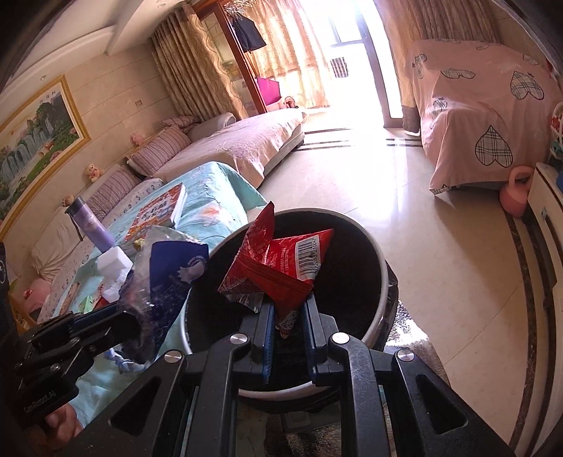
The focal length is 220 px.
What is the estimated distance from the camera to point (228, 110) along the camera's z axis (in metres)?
2.117

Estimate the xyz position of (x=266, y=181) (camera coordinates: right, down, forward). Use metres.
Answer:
(-0.141, -0.441, 1.556)

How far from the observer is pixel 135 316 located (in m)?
0.108

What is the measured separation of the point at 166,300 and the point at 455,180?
3.479ft

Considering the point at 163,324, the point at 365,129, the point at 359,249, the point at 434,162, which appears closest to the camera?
the point at 163,324

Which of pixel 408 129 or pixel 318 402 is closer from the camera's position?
pixel 318 402

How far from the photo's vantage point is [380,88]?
1456 millimetres

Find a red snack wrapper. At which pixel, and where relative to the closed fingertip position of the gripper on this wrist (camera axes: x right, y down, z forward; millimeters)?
(282, 263), offset (-3, -24, -6)

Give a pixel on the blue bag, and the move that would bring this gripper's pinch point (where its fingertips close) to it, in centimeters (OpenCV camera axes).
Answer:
(169, 274), offset (-8.3, -1.3, 0.6)

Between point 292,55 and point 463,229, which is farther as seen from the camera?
point 292,55

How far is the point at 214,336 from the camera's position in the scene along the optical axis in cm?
20.8

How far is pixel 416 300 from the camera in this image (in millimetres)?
585

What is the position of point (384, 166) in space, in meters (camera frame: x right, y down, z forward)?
(0.634, -0.479, 1.233)

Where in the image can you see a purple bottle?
(90, 221)

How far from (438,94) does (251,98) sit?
84.92 inches

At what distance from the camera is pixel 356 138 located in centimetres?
168.7

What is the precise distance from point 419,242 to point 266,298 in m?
0.828

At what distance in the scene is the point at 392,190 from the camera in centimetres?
103.5

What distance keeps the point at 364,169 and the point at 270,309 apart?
4.544ft

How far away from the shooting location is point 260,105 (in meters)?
2.107
